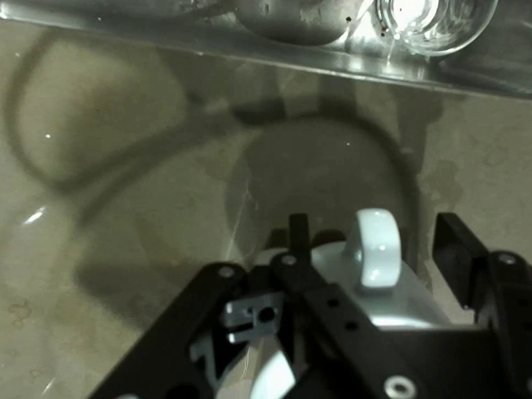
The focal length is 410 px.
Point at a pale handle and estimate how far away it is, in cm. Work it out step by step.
Pixel: (372, 248)
Edges: (372, 208), (372, 287)
Size in the image = 287 − 208 = 79 px
Real size ≈ 2.8 cm
Depth = focal length × real size ÷ size in the image = 410 × 2.8 ÷ 79 = 14.5 cm
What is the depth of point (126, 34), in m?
0.17
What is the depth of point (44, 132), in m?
0.18
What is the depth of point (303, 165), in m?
0.19
